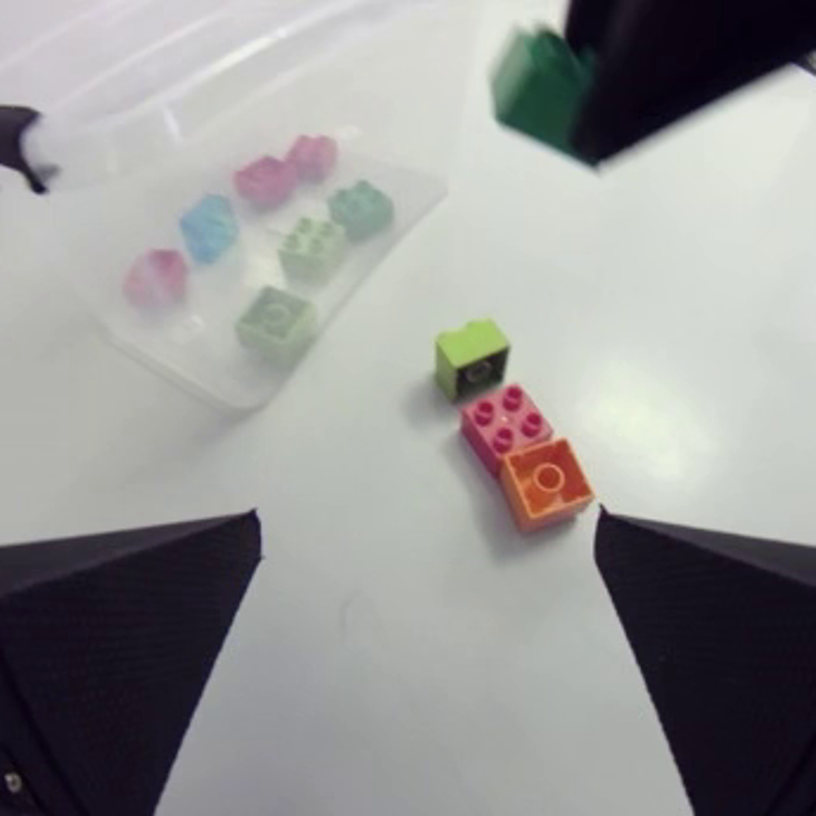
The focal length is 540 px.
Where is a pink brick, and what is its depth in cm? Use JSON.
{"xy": [504, 425], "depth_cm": 24.0}
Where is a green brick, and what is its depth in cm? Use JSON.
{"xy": [276, 323], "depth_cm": 25.0}
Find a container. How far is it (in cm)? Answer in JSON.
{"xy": [155, 153], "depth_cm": 11.7}
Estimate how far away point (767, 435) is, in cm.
26.1
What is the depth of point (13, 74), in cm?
17.7
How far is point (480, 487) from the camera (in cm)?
24.7
